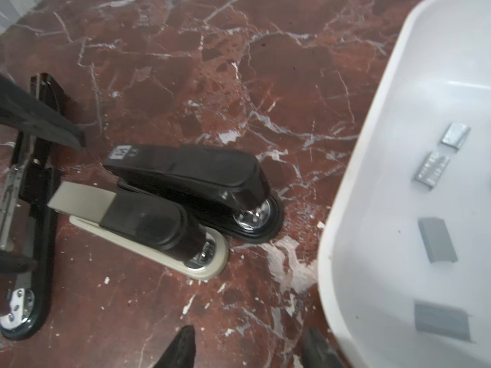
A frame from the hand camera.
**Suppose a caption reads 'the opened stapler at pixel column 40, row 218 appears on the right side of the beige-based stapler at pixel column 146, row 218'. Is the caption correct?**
no

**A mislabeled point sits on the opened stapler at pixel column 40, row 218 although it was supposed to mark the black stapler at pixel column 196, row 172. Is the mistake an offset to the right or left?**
left

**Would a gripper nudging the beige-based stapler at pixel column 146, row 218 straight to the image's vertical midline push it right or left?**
right

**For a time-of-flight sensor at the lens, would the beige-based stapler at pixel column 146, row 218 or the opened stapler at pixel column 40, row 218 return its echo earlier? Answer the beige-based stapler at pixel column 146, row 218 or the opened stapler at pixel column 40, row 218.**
the beige-based stapler

